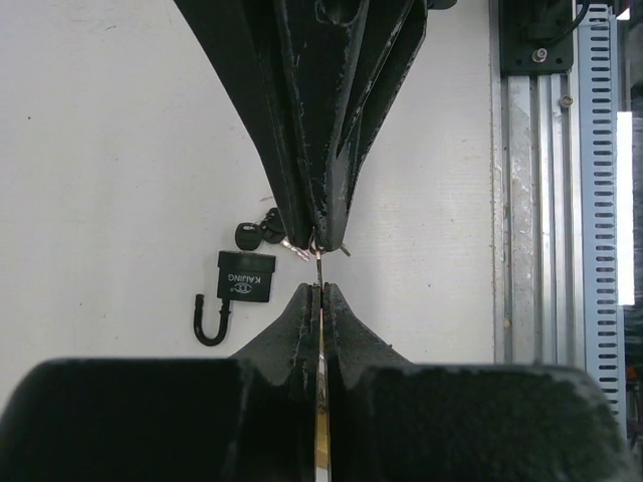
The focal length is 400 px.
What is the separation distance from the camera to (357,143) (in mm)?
126

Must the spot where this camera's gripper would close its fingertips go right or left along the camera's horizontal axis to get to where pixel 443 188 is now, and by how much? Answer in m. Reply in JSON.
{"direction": "right", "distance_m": 0.125}

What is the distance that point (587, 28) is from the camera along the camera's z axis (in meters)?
0.403

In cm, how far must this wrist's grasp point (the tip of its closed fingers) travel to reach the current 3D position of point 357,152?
5.4

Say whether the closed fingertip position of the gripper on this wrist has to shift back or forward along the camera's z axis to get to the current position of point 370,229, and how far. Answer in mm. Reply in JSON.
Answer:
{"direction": "forward", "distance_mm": 259}

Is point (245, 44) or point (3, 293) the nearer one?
point (245, 44)

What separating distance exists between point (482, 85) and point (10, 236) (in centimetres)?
53.9

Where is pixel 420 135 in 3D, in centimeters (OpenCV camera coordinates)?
(10.2, -11.4, 40.9)

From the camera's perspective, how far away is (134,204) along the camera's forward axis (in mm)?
426

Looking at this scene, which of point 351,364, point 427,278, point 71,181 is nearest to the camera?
point 351,364

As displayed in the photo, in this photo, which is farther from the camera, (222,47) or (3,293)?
(3,293)

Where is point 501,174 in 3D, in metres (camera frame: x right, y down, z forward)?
(0.185, -0.073, 0.403)

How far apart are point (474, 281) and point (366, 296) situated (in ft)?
0.363

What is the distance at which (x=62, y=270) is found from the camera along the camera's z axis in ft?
1.407

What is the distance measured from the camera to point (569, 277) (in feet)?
1.292

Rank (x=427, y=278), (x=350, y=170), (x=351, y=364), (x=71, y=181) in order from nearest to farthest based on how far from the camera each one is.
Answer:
(x=351, y=364) → (x=350, y=170) → (x=427, y=278) → (x=71, y=181)

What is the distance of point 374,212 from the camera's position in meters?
0.408

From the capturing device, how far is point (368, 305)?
405mm

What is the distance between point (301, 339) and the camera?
0.297 feet

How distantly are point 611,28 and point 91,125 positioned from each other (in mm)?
561

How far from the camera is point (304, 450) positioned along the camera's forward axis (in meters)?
0.068

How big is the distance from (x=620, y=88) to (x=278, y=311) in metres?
0.419

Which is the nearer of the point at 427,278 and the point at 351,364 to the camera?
the point at 351,364

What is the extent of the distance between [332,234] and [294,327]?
0.036 metres

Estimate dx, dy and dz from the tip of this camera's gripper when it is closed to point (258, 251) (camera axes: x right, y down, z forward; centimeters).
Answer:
(-6.7, -1.1, 26.6)

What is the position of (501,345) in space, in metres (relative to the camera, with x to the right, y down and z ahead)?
(0.182, 0.102, 0.395)

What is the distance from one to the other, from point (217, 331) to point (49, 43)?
0.377m
